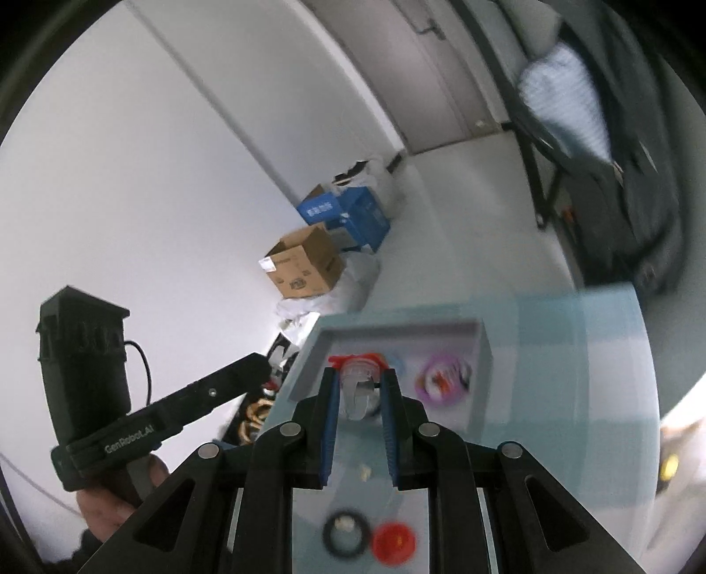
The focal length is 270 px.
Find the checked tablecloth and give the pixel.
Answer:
(573,419)

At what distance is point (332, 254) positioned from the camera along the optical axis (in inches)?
41.84

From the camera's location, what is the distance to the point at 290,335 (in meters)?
1.09

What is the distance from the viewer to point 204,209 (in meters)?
0.91

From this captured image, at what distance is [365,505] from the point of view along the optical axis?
20.0 cm

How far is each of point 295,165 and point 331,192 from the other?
0.37m

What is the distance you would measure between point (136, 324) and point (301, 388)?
83.8 cm

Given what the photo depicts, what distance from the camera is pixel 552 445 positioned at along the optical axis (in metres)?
0.15

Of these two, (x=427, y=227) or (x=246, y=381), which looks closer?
(x=246, y=381)

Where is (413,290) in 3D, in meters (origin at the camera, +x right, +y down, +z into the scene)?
(0.198, -0.059, 1.017)

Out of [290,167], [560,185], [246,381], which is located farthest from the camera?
[290,167]

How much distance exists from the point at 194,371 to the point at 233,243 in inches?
21.24

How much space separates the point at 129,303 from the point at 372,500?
96.1 cm

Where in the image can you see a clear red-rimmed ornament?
(358,389)

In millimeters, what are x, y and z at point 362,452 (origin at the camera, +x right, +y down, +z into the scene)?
(1, 146, 243)

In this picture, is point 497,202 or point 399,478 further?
point 497,202

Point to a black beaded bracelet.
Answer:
(345,534)

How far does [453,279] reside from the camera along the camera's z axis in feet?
3.08

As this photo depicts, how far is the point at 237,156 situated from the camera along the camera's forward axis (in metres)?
1.00

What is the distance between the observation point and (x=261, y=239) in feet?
3.67
